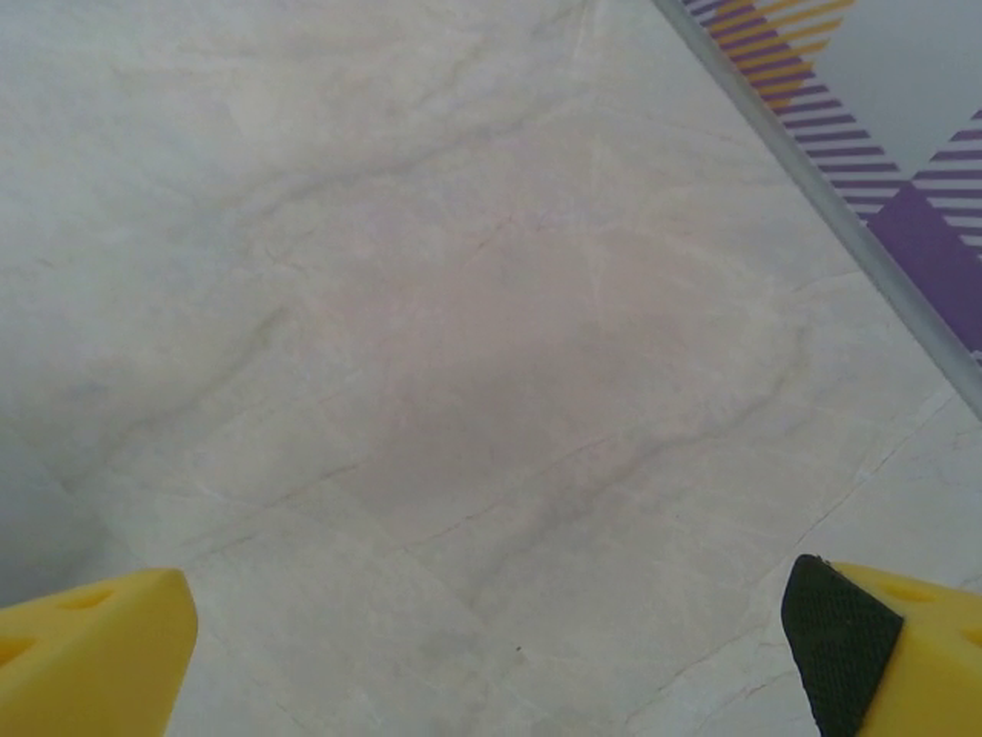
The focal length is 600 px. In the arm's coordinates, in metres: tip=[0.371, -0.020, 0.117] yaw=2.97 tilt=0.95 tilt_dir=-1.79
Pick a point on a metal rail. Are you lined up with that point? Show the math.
Metal rail: at (830, 200)
Spot straight below the gripper: (467, 645)
Error right in the image ≈ 0.167 m
Error up in the image ≈ 0.188 m
Image right, in the arm's axes = (cos(yaw), sin(yaw)) = (cos(2.97), sin(2.97)) = (-0.985, 0.171)
Image up, in the arm's axes = (-sin(yaw), cos(yaw)) = (-0.171, -0.985)
Move = error right * image right + error up * image up = 0.167 * (-0.985, 0.171) + 0.188 * (-0.171, -0.985) = (-0.197, -0.157) m
Target = tip + move = (0.371, -0.020) + (-0.197, -0.157) = (0.174, -0.177) m
Length of the move = sqrt((-0.197)^2 + (-0.157)^2) = 0.252 m
Lined up (within 0.02 m)? 0.252 >= 0.02, so no
